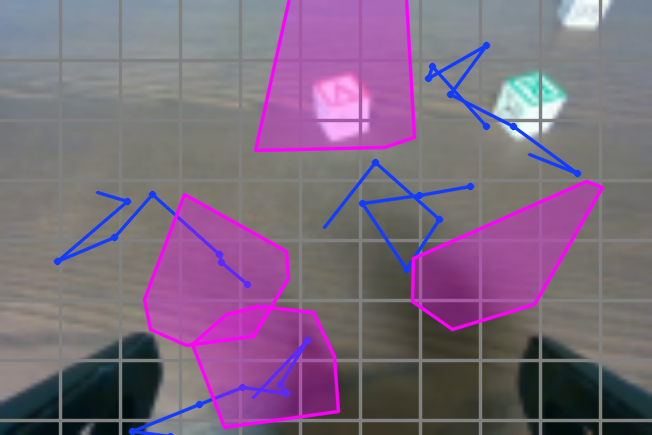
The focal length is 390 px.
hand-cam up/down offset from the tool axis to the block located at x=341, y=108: Up by 2.4 centimetres.
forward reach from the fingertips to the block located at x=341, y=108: 19.1 centimetres.
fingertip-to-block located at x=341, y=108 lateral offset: Right by 0.4 centimetres.
